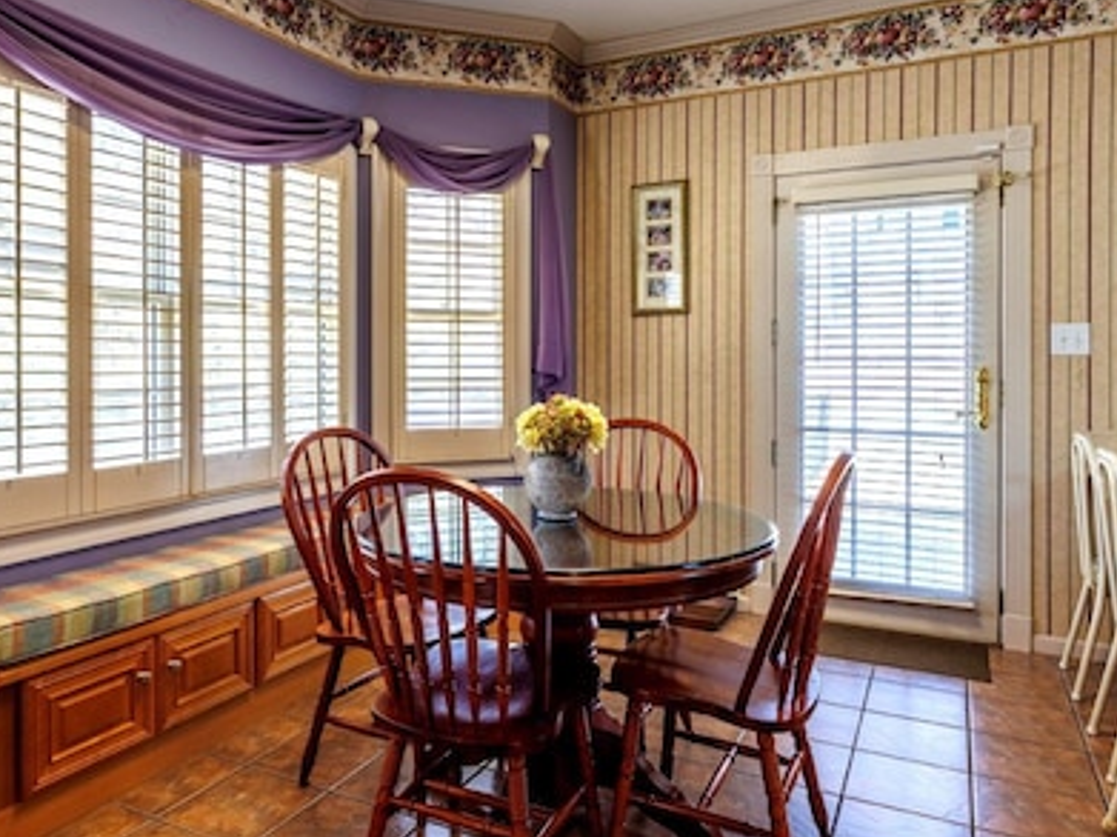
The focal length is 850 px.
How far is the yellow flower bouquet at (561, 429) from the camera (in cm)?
227.9
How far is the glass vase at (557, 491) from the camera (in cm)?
229.3
